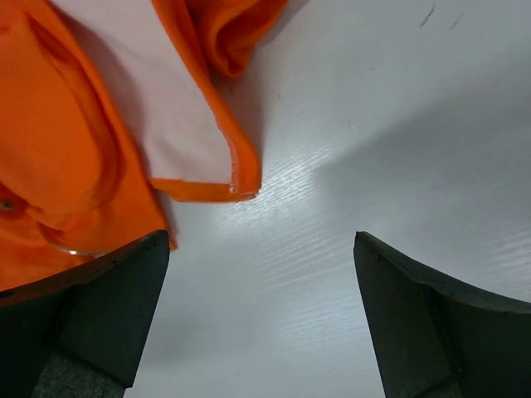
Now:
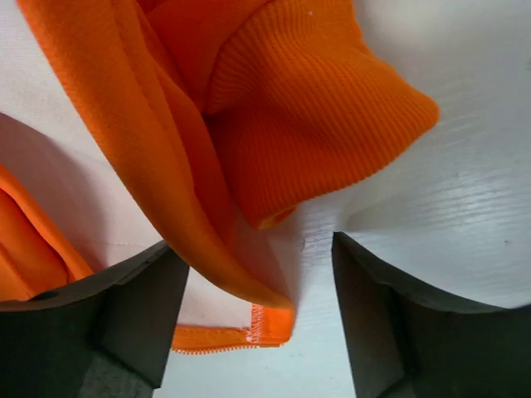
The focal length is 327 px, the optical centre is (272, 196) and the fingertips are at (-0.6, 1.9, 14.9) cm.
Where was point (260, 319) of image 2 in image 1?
[237, 171]
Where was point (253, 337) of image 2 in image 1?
[233, 187]
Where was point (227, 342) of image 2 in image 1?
[216, 195]
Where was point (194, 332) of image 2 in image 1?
[191, 186]
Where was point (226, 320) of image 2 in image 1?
[214, 175]
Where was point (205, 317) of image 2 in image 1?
[197, 172]
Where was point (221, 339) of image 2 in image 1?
[212, 192]
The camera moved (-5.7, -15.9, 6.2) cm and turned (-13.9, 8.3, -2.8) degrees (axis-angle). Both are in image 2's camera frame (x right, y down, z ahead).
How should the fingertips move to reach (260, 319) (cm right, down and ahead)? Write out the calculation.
In image 1: (237, 171)
Lens distortion: small
Corrected for the turn = (237, 171) rotated by (13.9, -8.3, 2.8) degrees = (188, 83)
Shift in y = 83 − 319 = -236 px
Pixels from centre = 83 − 196 = -113 px
Depth = (focal length × move down − pixels from centre × move ahead) / shift = (327 × (-15.9) − (-113) × 6.2) / (-236) = (-5199.3 − (-700.6)) / (-236) = -4498.7 / (-236) = 19.1 cm
Right of the camera = (x − centre x) × depth / focal length = (260 − 272) × 19.1 / 327 = -0.7 cm
Down from the camera = (y − centre y) × depth / focal length = (319 − 196) × 19.1 / 327 = 7.2 cm
Offset = (right, down, depth) − fingertips = (-0.7, 7.2, 19.1) − (-0.6, 1.9, 14.9) = (-0.1, 5.3, 4.2) cm
If I closed now, would that point be between the fingertips? no
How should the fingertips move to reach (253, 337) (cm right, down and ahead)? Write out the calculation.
In image 1: (233, 187)
Lens distortion: small
Corrected for the turn = (233, 187) rotated by (13.9, -8.3, 2.8) degrees = (184, 101)
Shift in y = 101 − 337 = -236 px
Pixels from centre = 101 − 196 = -95 px
Depth = (focal length × move down − pixels from centre × move ahead) / shift = (327 × (-15.9) − (-95) × 6.2) / (-236) = (-5199.3 − (-589)) / (-236) = -4610.3 / (-236) = 19.5 cm
Right of the camera = (x − centre x) × depth / focal length = (253 − 272) × 19.5 / 327 = -1.1 cm
Down from the camera = (y − centre y) × depth / focal length = (337 − 196) × 19.5 / 327 = 8.4 cm
Offset = (right, down, depth) − fingertips = (-1.1, 8.4, 19.5) − (-0.6, 1.9, 14.9) = (-0.5, 6.5, 4.6) cm
If I closed now, would that point be between the fingertips? no
